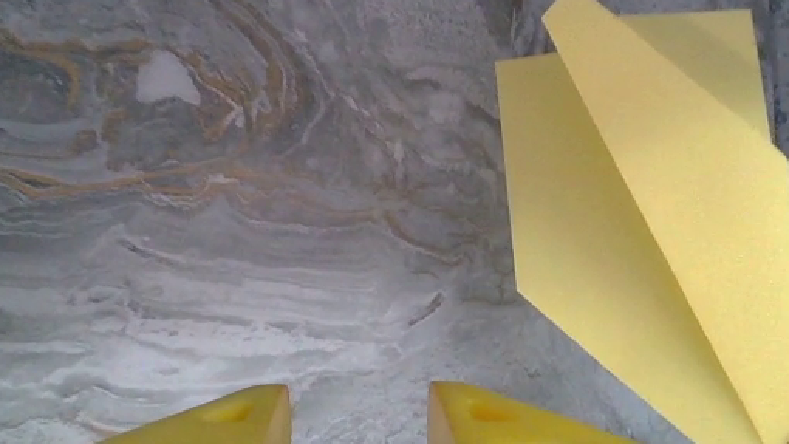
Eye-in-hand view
Is the separation between the plane at (650, 218) and the tool tip below 200 millimeters? Answer yes or no. Yes.
